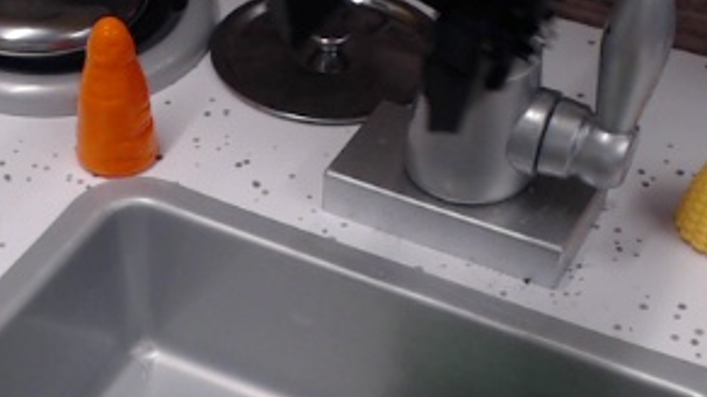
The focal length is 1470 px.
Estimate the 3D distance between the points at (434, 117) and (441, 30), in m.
0.037
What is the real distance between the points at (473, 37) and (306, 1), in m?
0.073
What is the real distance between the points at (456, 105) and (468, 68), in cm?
1.8
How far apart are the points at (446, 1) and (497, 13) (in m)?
0.014
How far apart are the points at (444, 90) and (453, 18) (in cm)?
2.9
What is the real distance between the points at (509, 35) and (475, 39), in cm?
1.0
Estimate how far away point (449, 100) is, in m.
0.400
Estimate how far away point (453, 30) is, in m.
0.375
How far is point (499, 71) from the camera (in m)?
0.413
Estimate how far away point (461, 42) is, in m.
0.377
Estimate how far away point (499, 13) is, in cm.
37.3
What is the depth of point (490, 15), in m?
0.370
